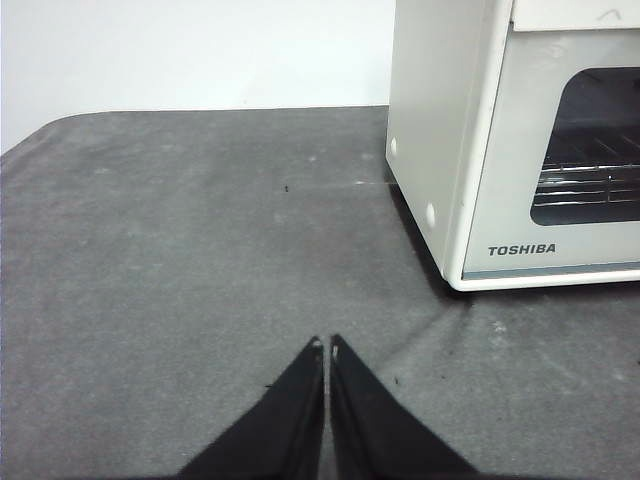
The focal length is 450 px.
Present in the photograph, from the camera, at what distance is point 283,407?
0.082m

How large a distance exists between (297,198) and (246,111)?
0.298m

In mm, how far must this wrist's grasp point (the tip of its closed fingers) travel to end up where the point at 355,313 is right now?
178

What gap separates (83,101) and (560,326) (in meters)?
0.689

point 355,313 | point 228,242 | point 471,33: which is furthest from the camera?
point 228,242

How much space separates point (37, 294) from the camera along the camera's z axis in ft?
1.076

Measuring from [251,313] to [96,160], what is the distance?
346 millimetres

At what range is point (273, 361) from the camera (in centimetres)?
27.3

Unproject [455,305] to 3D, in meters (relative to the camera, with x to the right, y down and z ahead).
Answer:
(0.088, 0.045, 0.314)

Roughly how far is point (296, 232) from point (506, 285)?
18.1 centimetres

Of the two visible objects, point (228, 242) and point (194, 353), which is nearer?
point (194, 353)

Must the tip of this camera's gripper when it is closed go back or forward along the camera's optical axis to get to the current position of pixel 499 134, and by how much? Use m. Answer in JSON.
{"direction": "forward", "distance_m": 0.099}

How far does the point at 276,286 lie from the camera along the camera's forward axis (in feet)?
1.094

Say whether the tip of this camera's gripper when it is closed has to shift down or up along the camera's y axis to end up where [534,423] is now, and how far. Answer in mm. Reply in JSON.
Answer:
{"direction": "down", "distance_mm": 68}

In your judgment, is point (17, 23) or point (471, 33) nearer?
point (471, 33)

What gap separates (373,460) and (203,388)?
211 mm

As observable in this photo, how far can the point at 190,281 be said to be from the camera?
1.111ft

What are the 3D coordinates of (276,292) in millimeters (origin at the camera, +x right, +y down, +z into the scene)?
(-37, 38, 328)

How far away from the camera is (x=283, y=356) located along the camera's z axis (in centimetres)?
27.6

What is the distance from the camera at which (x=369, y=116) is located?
2.171ft

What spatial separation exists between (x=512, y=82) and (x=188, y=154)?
1.374ft

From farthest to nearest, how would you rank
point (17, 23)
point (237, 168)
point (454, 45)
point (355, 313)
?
point (17, 23) > point (237, 168) > point (355, 313) > point (454, 45)

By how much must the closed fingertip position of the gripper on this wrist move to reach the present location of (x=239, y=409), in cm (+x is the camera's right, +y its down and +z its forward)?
(-4.7, 6.4, 11.2)

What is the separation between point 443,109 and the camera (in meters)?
0.271

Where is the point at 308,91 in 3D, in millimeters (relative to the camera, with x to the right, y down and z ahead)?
(-29, -228, 693)

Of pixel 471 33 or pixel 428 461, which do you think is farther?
pixel 471 33

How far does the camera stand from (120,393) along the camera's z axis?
0.255 m
